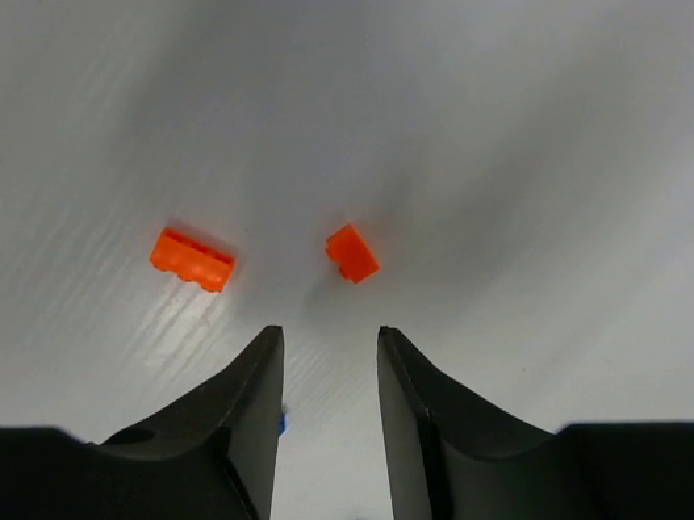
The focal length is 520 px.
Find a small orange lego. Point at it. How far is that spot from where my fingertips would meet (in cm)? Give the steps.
Where the fingertips would meet: at (328, 342), depth ≈ 14.9 cm
Small orange lego: at (195, 261), depth ≈ 15.9 cm
Forward = object depth − fingertip depth = 15.9 − 14.9 = 1.0 cm
Right of the fingertips ≈ -4.1 cm
Down from the fingertips ≈ -2.3 cm
Total distance = √(forward² + right² + down²) = √(1.0² + (-4.1)² + (-2.3)²) = 4.8 cm
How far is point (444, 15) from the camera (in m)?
0.15
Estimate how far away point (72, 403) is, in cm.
17.6
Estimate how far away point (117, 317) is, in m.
0.17
